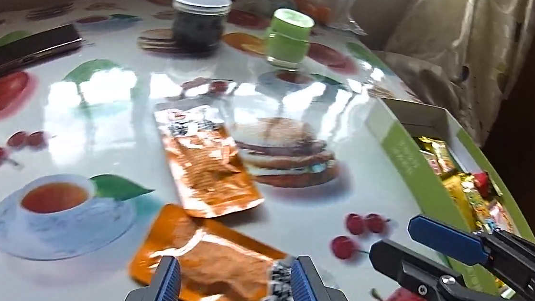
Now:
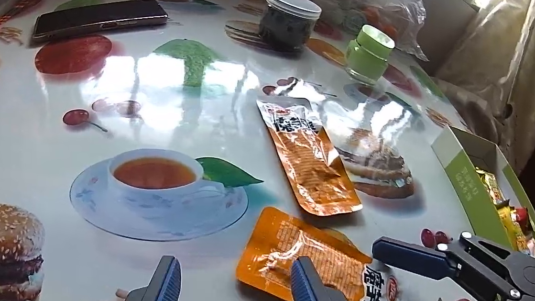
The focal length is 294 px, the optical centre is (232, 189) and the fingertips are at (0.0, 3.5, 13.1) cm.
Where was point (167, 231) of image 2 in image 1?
[62, 250]
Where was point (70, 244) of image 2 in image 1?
out of view
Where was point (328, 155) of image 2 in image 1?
[225, 153]
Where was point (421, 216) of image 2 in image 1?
[347, 200]
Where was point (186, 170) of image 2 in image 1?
[80, 190]
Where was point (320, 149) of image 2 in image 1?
[216, 148]
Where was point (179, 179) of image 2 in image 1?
[74, 200]
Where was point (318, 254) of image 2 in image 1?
[213, 252]
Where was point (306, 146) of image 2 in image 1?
[200, 147]
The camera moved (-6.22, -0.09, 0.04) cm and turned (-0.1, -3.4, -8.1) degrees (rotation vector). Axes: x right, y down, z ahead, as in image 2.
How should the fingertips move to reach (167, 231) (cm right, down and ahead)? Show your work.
In image 1: (62, 250)
Lens distortion: too large to triangulate
Estimated depth ≈ 16.2 cm
Right of the camera = (x - centre x) × depth / focal length = (167 - 232) × 16.2 / 294 = -3.6 cm
Down from the camera = (y - centre y) × depth / focal length = (231 - 189) × 16.2 / 294 = 2.3 cm
From the fingertips = (right, down, depth) - fingertips = (-3.6, 2.3, 16.2) - (0.0, 3.5, 13.1) = (-3.6, -1.2, 3.1) cm
Is that point where the fingertips would close? no
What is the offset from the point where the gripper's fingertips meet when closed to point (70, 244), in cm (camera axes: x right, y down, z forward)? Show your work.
In image 1: out of view, so can't triangulate
Estimated depth ≈ 14.3 cm
Right of the camera ≈ -9.0 cm
Down from the camera ≈ 3.1 cm
From the fingertips = (right, down, depth) - fingertips = (-9.0, 3.1, 14.3) - (0.0, 3.5, 13.1) = (-9.0, -0.4, 1.2) cm
Is that point where the fingertips would close? no
